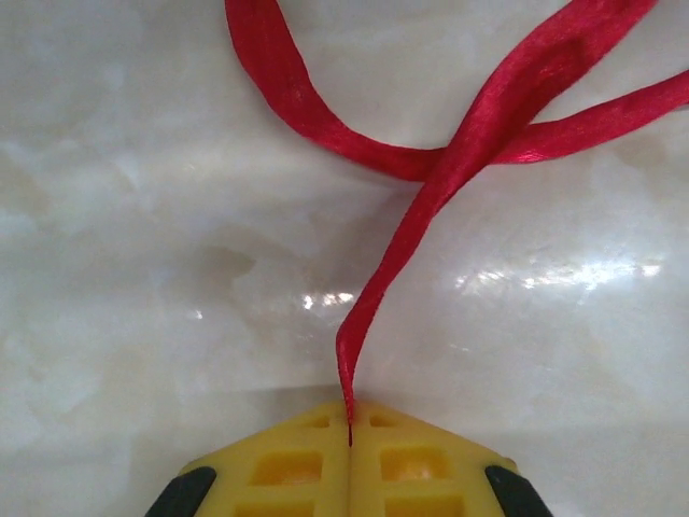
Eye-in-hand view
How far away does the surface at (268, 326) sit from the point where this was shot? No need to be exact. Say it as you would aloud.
Ten centimetres.
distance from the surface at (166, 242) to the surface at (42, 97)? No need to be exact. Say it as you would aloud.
Five centimetres.
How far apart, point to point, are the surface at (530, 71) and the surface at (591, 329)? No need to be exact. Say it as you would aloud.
Six centimetres.
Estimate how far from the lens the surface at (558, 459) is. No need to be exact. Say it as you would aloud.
Nine centimetres.
